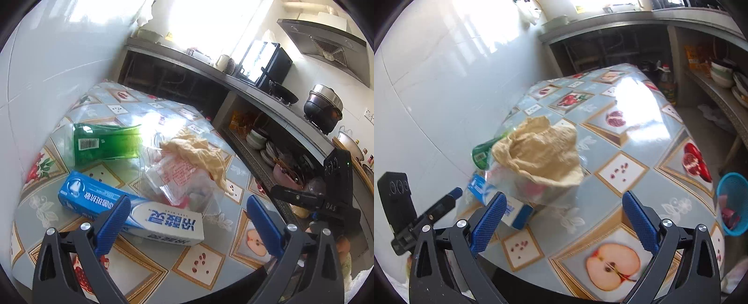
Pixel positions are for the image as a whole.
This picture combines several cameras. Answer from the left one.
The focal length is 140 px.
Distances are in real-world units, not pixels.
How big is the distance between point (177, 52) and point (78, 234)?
49.63 inches

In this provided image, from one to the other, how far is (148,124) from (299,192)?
0.411 m

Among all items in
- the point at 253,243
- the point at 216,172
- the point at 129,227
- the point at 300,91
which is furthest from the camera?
the point at 300,91

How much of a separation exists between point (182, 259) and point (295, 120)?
787mm

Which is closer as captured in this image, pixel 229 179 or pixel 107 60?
pixel 229 179

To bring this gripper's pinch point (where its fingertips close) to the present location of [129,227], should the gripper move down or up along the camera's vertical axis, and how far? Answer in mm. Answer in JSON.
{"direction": "down", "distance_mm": 49}

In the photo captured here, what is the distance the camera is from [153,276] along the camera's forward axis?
0.129 m

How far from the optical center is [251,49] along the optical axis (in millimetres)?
1205

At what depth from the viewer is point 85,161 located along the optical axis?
18.0 centimetres

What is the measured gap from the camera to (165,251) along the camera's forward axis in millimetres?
166

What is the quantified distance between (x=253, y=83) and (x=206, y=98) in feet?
1.894

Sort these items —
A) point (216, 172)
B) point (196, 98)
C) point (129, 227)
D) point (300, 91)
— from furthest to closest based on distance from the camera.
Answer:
point (196, 98), point (300, 91), point (216, 172), point (129, 227)

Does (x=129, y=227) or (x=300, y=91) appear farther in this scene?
(x=300, y=91)

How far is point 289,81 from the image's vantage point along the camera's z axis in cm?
106.0

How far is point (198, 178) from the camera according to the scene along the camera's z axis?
0.199 m

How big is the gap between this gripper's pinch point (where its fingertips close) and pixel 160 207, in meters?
0.071

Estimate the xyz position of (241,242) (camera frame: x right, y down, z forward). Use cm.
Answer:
(10.3, 15.9, 22.3)

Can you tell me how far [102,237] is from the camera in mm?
62

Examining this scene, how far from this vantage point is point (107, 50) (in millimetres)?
469

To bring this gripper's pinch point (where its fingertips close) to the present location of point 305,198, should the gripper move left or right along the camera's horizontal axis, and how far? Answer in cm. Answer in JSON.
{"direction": "right", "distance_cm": 13.7}

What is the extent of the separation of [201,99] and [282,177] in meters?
1.242

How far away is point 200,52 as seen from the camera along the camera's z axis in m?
1.383

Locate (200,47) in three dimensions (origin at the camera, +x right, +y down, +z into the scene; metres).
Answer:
(0.166, -1.335, 1.371)

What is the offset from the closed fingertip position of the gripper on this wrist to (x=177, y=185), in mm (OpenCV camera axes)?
(-11, -2, 38)

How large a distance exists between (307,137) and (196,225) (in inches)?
27.43

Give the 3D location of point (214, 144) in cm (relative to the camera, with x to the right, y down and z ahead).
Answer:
(9.7, -4.4, 49.7)

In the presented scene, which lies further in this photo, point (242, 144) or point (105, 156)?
point (242, 144)
